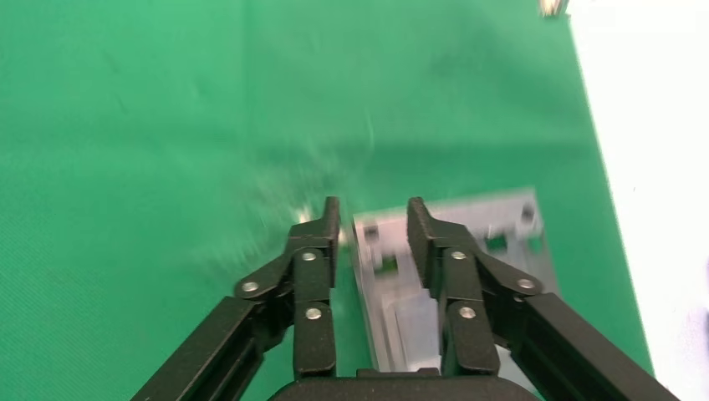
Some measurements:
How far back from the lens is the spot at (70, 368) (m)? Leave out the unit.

0.157

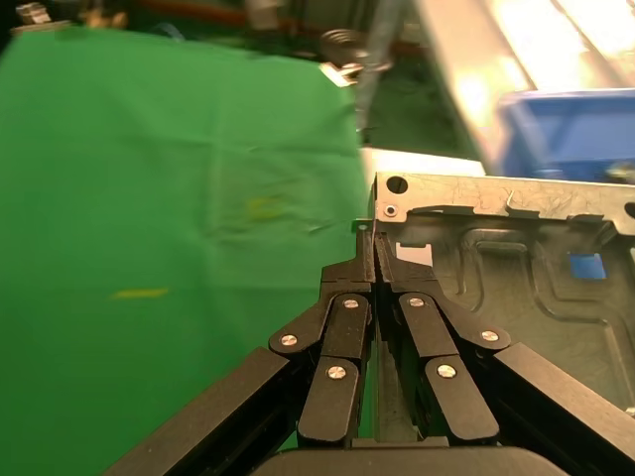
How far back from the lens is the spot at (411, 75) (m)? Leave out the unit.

2.048

